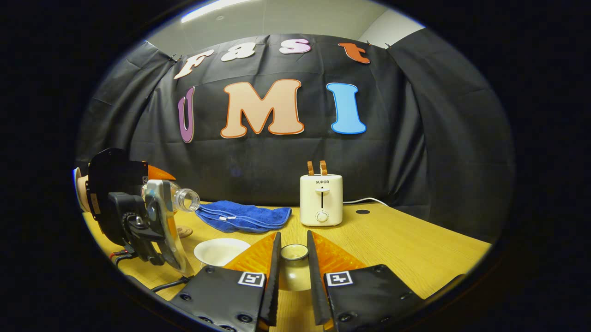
Q1. Locate the cream toaster with one point.
A1. column 321, row 198

Q2. Give the pixel coordinates of a wooden table.
A2. column 407, row 248

Q3. What is the true 3D distance from the point at column 335, row 183 to the point at column 228, row 149? Reply in plain English.
A3. Roughly 0.534 m in a straight line.

